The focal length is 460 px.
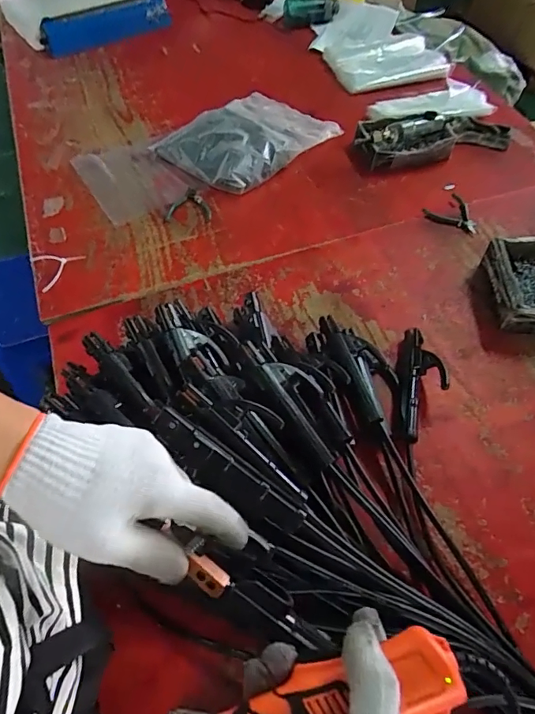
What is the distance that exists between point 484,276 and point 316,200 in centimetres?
38.6

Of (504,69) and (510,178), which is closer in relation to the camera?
(510,178)

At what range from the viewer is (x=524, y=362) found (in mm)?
743

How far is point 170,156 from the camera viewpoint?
107.3 cm

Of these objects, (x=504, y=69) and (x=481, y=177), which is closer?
(x=481, y=177)

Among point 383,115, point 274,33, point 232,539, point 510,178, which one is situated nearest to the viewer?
point 232,539

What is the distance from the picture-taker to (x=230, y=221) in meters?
0.980

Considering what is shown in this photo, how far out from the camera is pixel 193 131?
1.058 m

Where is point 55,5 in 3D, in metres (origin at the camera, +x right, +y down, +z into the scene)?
(-0.631, -1.048, 1.366)

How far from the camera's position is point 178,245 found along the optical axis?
3.044 feet

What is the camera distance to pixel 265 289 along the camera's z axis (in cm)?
85.3

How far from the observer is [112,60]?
4.477ft

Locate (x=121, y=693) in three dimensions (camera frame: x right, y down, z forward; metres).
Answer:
(-0.168, 0.386, 0.527)

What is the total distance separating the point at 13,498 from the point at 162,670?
0.379 metres

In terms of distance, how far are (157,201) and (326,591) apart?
835 mm

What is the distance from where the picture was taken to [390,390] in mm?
714

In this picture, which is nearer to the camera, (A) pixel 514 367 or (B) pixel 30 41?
(A) pixel 514 367

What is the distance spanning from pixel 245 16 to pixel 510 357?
1.465 meters

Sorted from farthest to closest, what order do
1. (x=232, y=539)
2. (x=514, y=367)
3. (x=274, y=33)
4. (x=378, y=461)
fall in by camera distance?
(x=274, y=33), (x=514, y=367), (x=378, y=461), (x=232, y=539)

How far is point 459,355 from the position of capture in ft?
2.471

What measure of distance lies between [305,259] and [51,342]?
490mm

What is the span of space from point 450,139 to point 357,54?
18.76 inches

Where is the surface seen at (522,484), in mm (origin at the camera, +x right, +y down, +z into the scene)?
(355, 177, 638)
